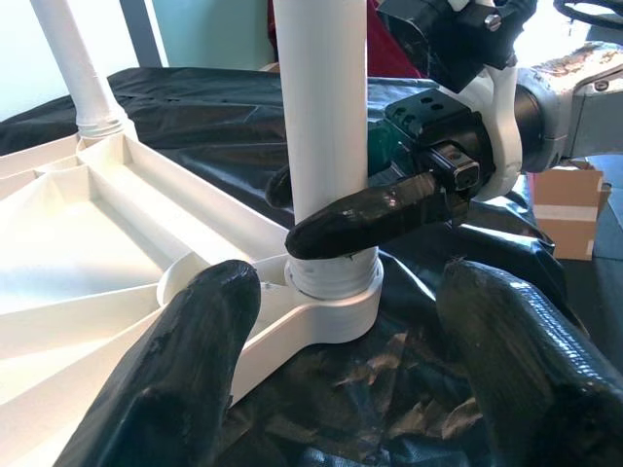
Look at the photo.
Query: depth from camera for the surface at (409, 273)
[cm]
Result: 23 cm
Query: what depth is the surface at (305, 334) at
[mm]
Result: 194 mm
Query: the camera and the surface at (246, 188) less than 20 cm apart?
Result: no
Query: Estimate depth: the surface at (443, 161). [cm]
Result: 17 cm
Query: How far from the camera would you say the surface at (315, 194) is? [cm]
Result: 18 cm
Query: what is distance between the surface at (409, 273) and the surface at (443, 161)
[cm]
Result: 8 cm
